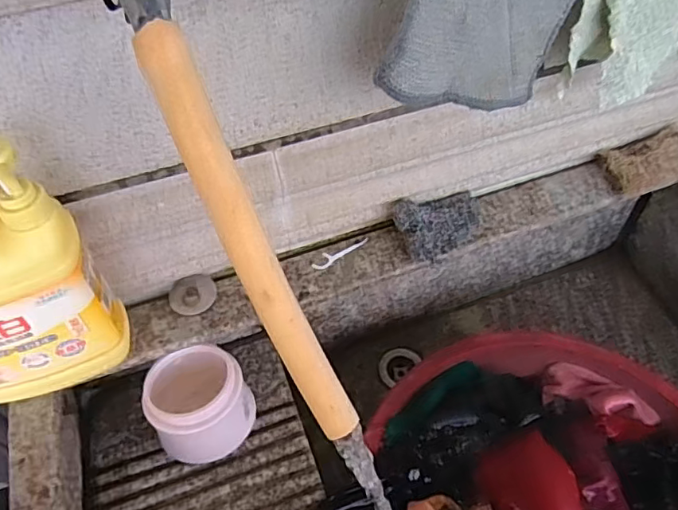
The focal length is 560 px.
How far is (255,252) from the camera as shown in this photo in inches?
11.15

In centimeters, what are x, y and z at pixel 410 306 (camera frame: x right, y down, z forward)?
(9.4, 6.8, 73.9)

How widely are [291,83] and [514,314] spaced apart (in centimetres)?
48.2

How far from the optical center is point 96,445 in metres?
0.577

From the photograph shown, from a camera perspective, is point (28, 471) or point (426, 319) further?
point (426, 319)

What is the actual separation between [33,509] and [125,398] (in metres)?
0.182

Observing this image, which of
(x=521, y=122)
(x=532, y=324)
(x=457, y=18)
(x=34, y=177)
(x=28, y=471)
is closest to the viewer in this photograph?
(x=457, y=18)

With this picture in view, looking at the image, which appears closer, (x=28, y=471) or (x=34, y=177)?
(x=34, y=177)

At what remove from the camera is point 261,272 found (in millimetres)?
287

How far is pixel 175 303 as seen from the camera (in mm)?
555

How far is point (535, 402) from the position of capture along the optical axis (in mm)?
593

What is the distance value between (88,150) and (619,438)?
0.553m

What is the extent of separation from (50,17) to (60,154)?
0.107 metres

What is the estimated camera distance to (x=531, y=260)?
762mm

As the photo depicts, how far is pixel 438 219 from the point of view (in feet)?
1.896

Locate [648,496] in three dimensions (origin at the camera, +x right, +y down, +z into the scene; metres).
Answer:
(0.290, 0.227, 0.524)

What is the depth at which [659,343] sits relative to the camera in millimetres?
735

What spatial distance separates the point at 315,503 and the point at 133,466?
19.2cm

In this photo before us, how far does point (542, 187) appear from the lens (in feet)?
2.087

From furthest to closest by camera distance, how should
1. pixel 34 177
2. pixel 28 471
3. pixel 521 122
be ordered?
1. pixel 521 122
2. pixel 28 471
3. pixel 34 177

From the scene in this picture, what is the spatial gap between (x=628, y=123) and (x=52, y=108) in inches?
22.58

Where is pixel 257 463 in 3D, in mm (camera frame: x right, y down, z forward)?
(-81, 206, 551)
